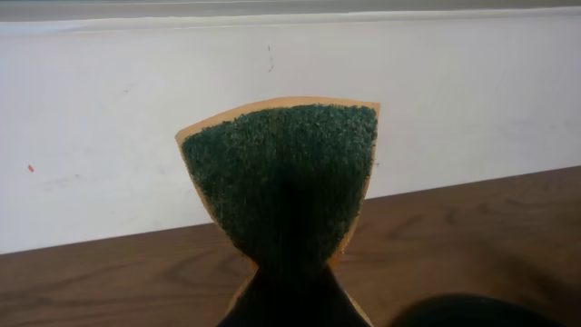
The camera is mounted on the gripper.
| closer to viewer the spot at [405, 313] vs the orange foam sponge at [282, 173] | orange foam sponge at [282, 173] |
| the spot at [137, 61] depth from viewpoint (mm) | 378 |
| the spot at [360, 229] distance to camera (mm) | 568 |
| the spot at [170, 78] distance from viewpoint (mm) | 399 |
